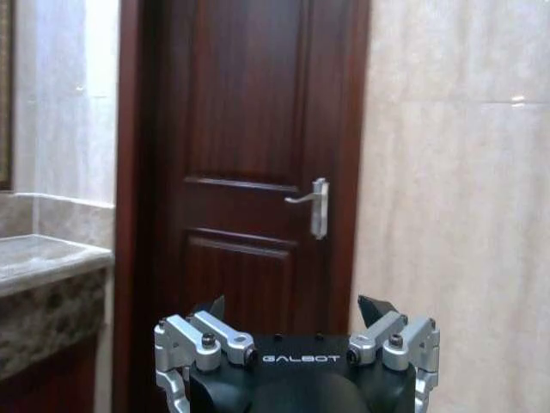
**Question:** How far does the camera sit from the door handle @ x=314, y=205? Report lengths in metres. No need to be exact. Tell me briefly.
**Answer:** It's about 0.90 m away.

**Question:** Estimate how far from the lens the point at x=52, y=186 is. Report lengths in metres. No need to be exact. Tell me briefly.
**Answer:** Estimated at 1.05 m.

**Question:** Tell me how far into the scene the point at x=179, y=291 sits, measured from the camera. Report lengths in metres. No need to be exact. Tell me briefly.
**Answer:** Looks like 1.04 m.

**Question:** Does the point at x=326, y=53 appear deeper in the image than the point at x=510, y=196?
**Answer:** Yes.

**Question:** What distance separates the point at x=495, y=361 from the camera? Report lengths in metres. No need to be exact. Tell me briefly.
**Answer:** Somewhere near 0.70 m.

